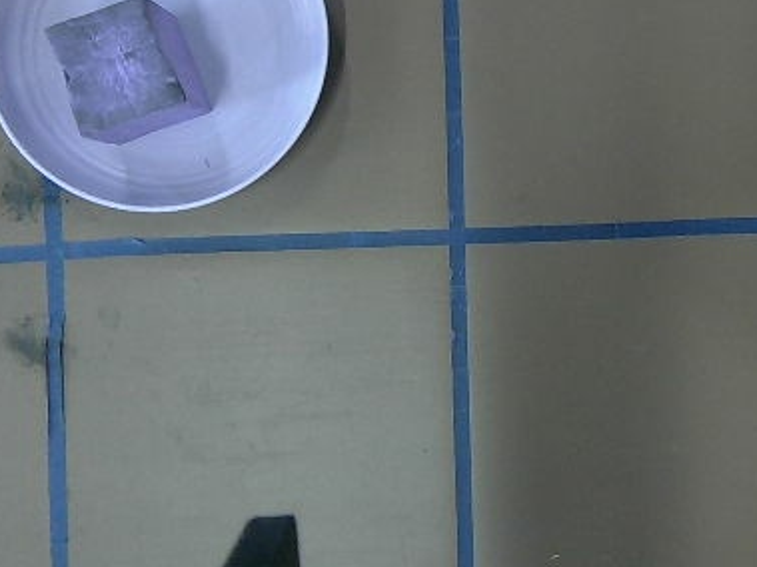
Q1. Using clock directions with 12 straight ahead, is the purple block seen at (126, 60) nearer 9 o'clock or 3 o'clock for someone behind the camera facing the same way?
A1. 9 o'clock.

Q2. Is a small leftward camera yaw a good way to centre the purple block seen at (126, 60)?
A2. Yes.

